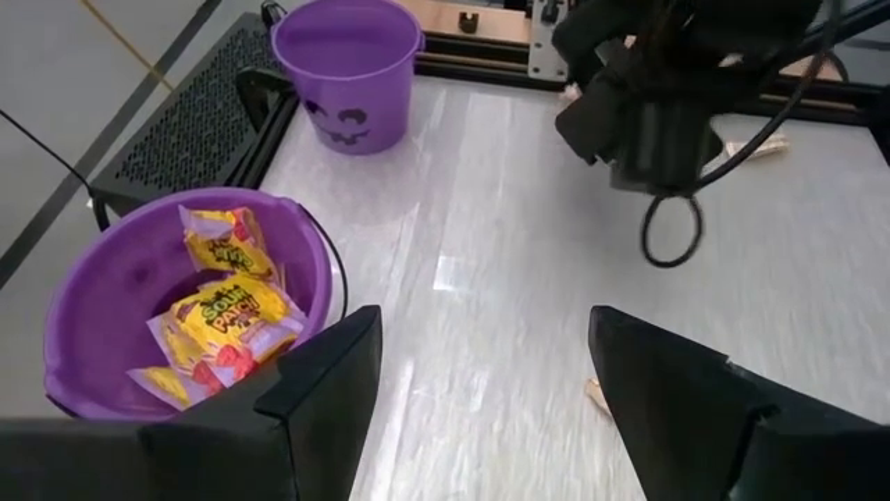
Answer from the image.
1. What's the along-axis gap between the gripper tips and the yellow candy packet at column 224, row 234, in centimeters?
approximately 20.5 cm
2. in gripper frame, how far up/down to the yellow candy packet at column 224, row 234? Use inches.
down 1.5 in
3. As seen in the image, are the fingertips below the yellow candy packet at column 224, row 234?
yes
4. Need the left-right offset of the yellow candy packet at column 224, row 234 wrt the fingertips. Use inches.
left 6.7 in
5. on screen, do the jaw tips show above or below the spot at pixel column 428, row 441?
above
